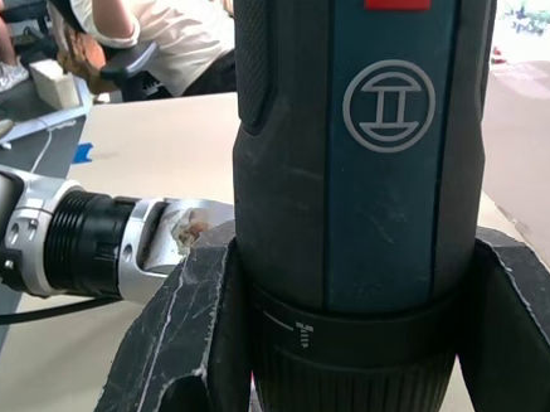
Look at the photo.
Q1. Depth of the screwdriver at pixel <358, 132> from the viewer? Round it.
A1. 0.06 m

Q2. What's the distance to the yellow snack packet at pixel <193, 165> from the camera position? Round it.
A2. not found

